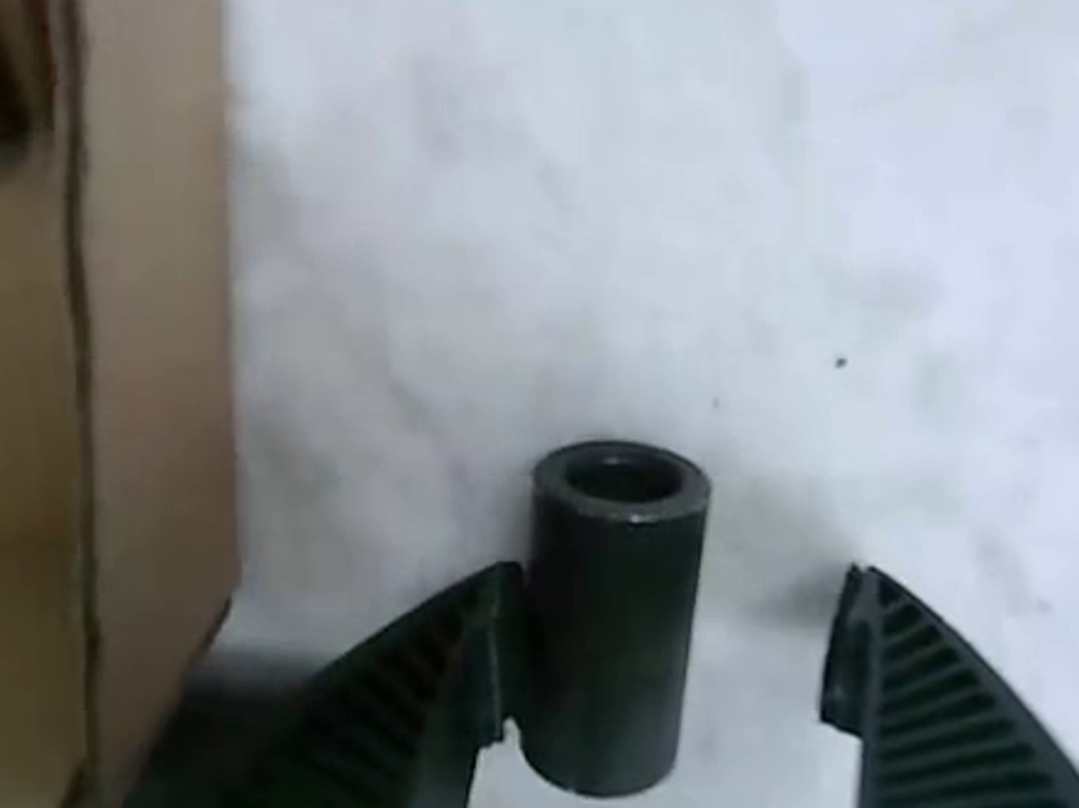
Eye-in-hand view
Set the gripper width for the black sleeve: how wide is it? Approximately 1.8 cm.
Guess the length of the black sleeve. Approximately 3.9 cm.
